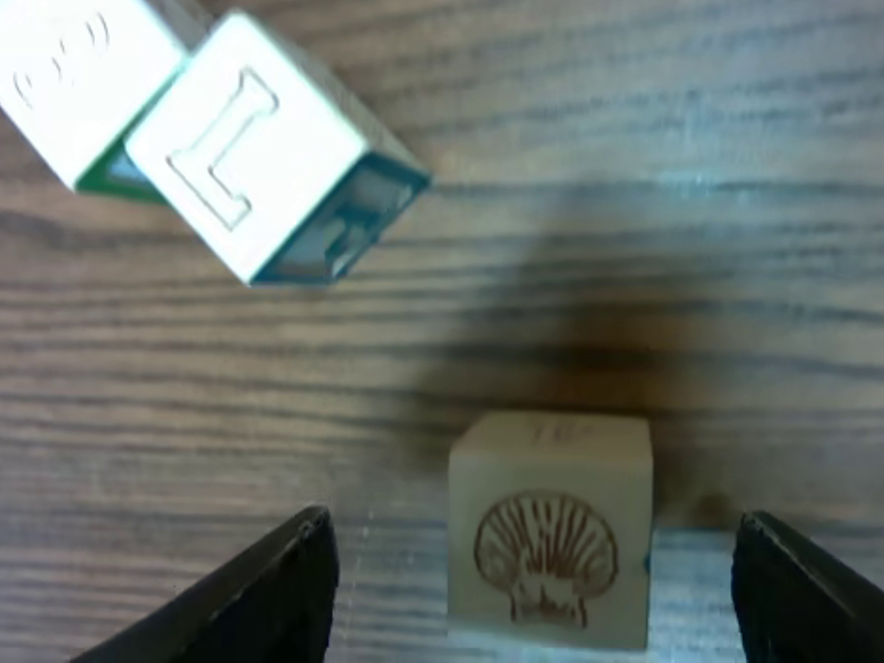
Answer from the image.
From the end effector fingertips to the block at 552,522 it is 0.01 m.
